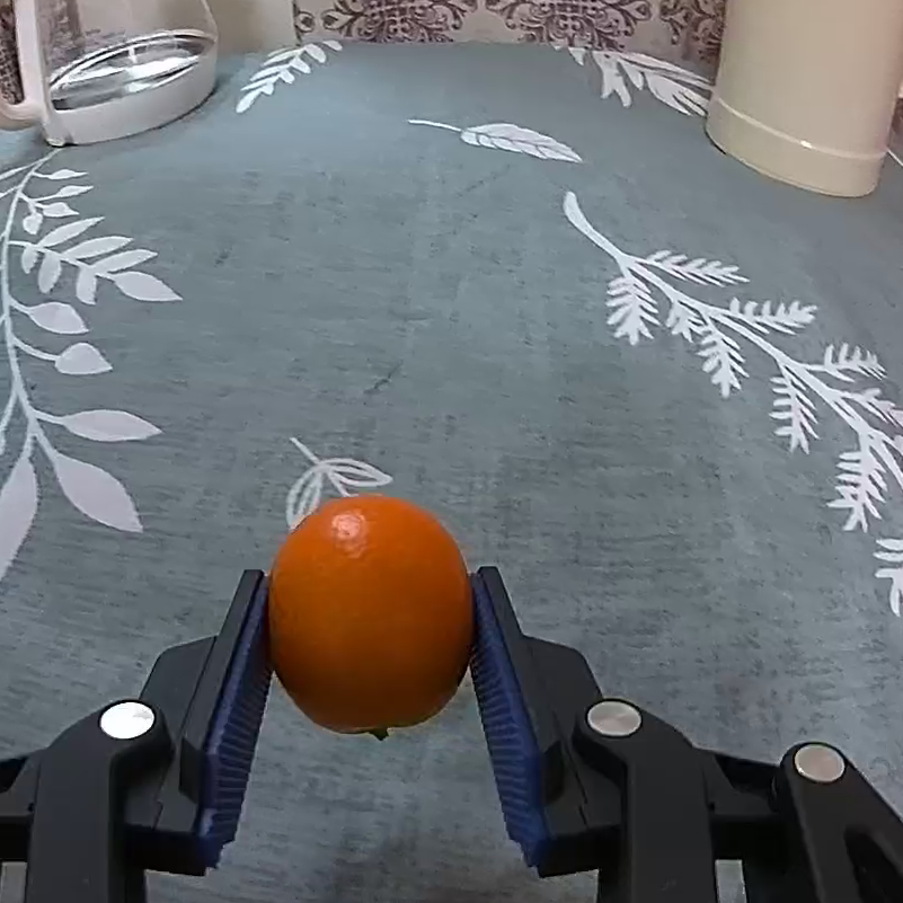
<question>If the camera photo were rotated 180 degrees, which side of the kettle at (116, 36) would the orange at (366, 585) appear on: right or left?
a. right
b. left</question>
<answer>b</answer>
<question>As a shutter curtain closes across the frame starting from the right, which is hidden last, the orange at (366, 585) or the kettle?
a. the orange
b. the kettle</question>
<answer>b</answer>
<question>After applying np.flipud to the image, which would appear lower, the kettle or the orange at (366, 585)?
a. the kettle
b. the orange</question>
<answer>a</answer>
<question>Using a heat-style depth colormap where near is light and far is dark, would the kettle or the orange at (366, 585) be the lighter patch? Choose the kettle or the orange at (366, 585).
a. the kettle
b. the orange</question>
<answer>b</answer>
<question>If an editor dragged the two together until they overlapped, respecting occlusion by depth, which of the orange at (366, 585) or the kettle would get covered?
a. the kettle
b. the orange</question>
<answer>a</answer>
